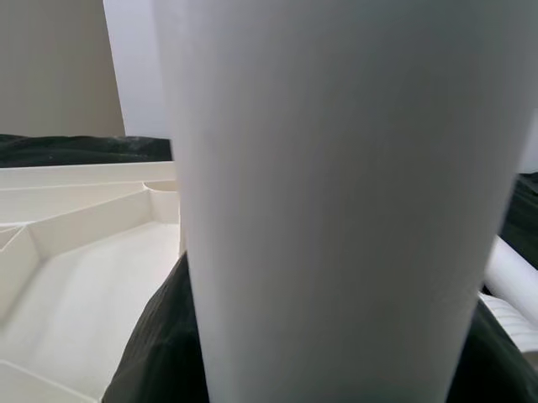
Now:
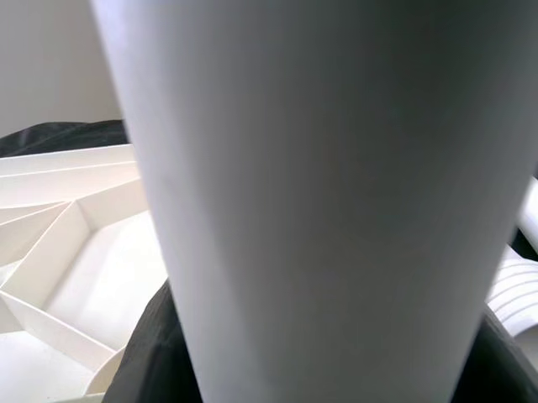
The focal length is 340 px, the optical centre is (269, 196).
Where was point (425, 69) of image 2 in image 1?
out of view
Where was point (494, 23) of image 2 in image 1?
out of view
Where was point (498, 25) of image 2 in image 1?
out of view
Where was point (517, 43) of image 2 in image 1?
out of view
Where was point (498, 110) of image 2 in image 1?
out of view
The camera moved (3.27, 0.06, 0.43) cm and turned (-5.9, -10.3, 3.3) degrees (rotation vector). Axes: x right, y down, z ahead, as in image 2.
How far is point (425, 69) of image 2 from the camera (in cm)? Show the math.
Same point in image 1: out of view, so can't triangulate
Depth by eye ≈ 4.0 cm
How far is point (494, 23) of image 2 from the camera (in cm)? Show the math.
Same point in image 1: out of view, so can't triangulate
Depth by eye ≈ 3.9 cm
